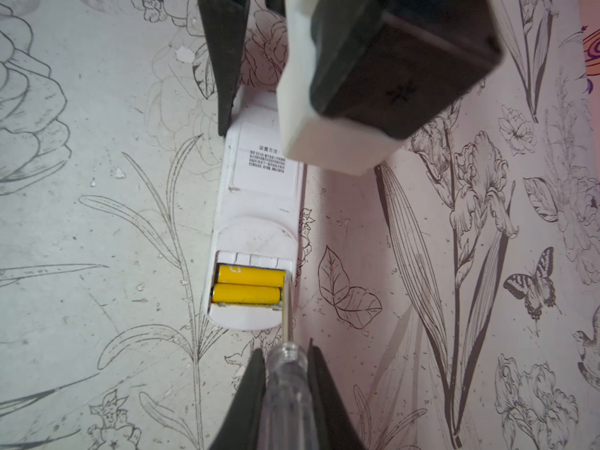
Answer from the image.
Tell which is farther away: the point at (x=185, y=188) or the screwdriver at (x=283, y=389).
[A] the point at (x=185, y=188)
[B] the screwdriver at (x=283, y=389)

[A]

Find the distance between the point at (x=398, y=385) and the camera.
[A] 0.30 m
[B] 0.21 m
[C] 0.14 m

[B]

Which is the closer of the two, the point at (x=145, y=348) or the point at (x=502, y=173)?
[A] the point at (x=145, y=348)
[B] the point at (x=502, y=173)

[A]

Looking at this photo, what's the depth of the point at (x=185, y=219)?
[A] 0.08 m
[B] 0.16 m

[B]

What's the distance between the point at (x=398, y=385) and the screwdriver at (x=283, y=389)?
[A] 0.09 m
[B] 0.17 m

[B]

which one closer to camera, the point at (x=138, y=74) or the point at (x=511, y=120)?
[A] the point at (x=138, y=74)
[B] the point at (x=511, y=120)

[A]

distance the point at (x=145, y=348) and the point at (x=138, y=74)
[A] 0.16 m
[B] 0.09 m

[A]

